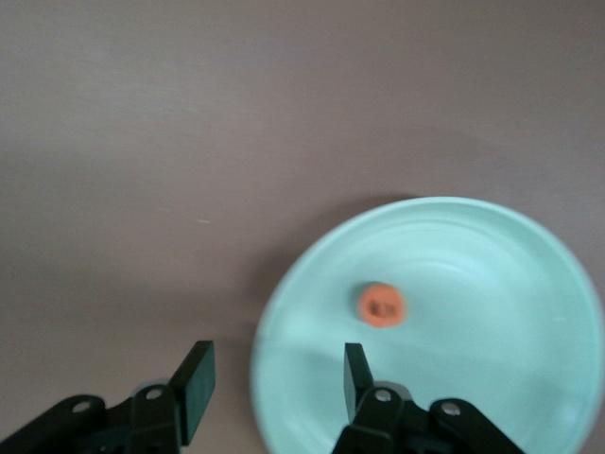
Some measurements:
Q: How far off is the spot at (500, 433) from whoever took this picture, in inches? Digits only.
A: 3.8
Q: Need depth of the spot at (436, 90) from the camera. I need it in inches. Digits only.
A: 8.4
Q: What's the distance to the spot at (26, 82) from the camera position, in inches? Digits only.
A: 7.9
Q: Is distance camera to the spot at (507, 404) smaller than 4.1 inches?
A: No.
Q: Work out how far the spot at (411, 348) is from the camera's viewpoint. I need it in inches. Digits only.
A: 8.7
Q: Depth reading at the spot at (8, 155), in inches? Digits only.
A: 8.0
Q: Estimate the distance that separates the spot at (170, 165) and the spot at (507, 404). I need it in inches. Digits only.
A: 9.9
